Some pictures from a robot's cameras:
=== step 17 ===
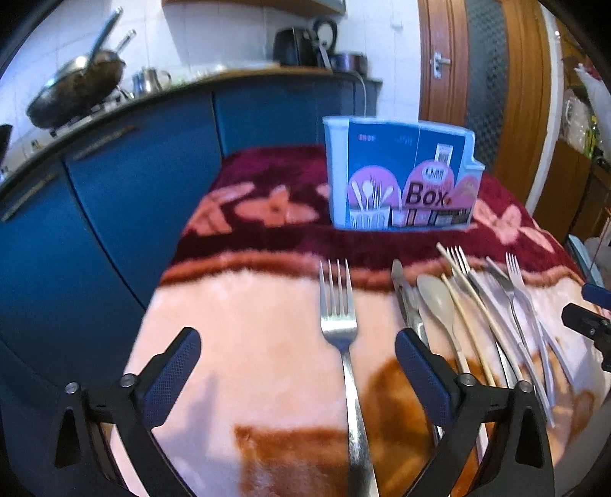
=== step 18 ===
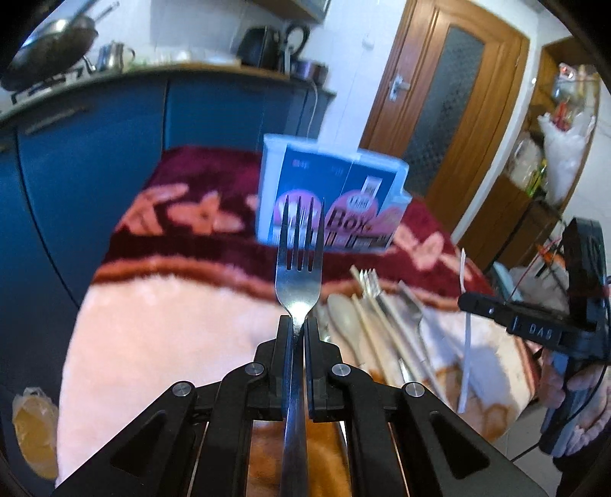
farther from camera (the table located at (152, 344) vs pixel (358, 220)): pixel (358, 220)
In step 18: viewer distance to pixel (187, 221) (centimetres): 27.3
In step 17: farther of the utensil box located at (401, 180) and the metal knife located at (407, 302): utensil box
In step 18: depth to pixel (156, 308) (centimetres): 17.1
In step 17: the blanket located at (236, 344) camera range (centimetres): 15.5
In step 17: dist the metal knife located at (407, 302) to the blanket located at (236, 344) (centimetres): 13.1
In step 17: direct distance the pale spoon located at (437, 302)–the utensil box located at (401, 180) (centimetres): 11.7
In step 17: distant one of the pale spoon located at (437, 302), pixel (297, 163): pixel (297, 163)
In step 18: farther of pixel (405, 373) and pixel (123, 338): pixel (405, 373)
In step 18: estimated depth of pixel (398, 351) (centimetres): 19.6
